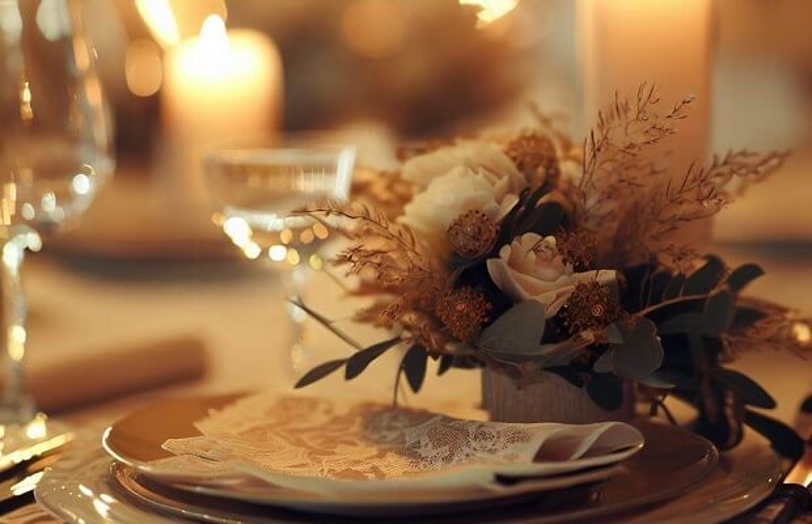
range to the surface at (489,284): 86.7cm.
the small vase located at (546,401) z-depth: 90.1cm.
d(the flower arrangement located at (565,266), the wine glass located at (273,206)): 34.7cm.
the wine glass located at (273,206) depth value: 115.6cm.
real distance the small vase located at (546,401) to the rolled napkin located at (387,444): 9.9cm.
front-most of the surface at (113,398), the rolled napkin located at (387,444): The rolled napkin located at (387,444).
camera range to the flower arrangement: 85.3cm.
